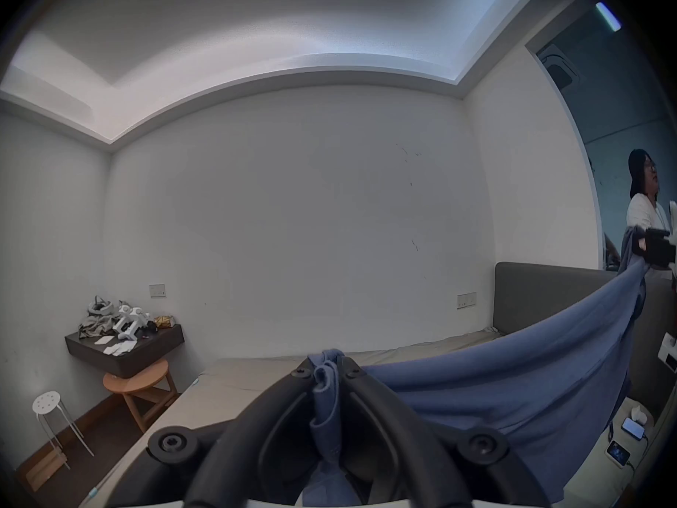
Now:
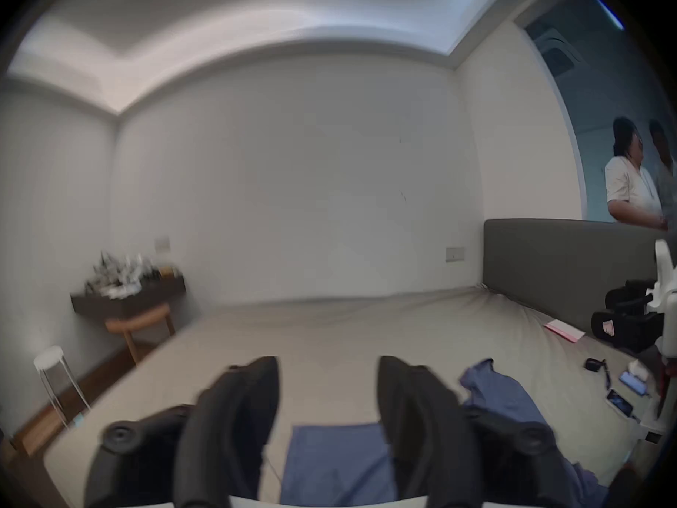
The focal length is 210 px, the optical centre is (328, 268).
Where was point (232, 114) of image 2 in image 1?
[227, 150]
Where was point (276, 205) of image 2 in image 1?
[278, 256]
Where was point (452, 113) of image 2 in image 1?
[463, 147]
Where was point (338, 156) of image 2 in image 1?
[345, 201]
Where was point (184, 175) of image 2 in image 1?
[178, 217]
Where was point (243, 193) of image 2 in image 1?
[241, 242]
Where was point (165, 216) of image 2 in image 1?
[159, 260]
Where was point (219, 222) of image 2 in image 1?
[217, 272]
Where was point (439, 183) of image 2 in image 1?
[450, 227]
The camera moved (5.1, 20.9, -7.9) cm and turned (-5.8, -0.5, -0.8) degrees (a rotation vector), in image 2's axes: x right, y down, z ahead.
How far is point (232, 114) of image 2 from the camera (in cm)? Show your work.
In image 1: (227, 150)
Lens distortion: too large to triangulate
Estimated depth ≈ 115.3 cm
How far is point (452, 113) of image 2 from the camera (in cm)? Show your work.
In image 1: (463, 147)
Lens distortion: too large to triangulate
Estimated depth ≈ 115.0 cm
